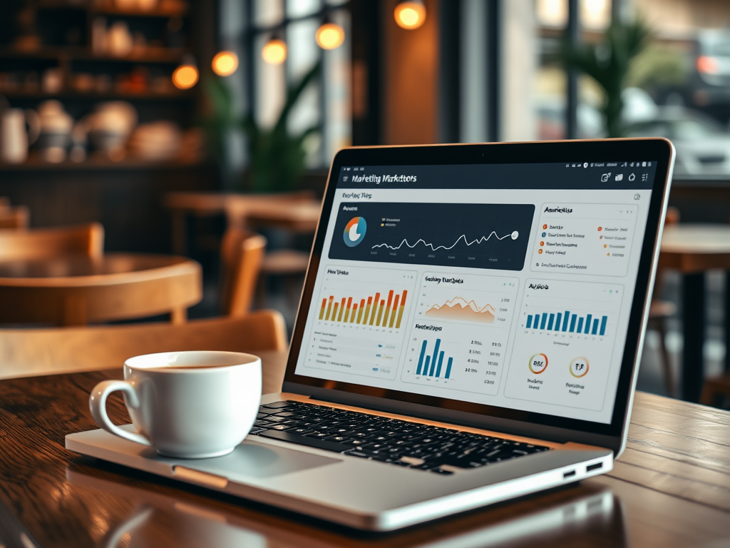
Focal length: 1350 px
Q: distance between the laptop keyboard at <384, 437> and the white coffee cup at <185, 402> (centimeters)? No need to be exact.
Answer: 15 centimeters
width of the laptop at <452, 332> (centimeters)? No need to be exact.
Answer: 29 centimeters
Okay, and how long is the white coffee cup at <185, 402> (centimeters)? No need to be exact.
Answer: 11 centimeters
